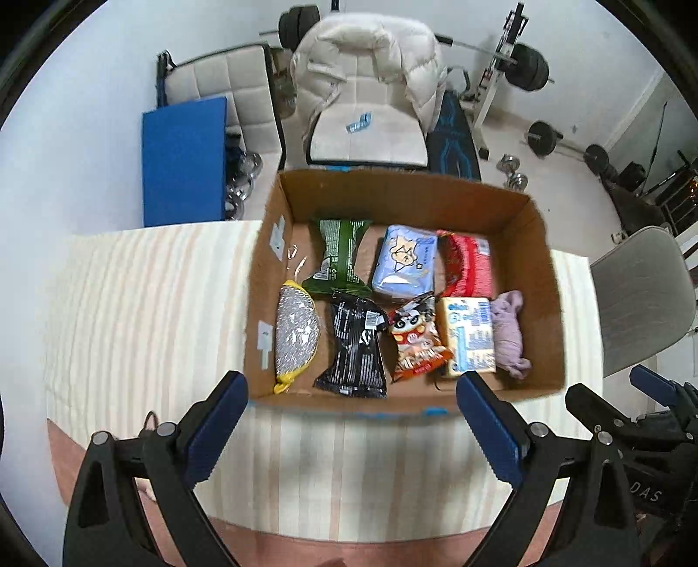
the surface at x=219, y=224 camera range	379 mm
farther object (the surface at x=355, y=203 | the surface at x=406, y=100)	the surface at x=406, y=100
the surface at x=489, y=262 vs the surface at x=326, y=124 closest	the surface at x=489, y=262
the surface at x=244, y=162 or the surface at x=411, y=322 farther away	the surface at x=244, y=162
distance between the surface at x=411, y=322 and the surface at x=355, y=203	164 mm
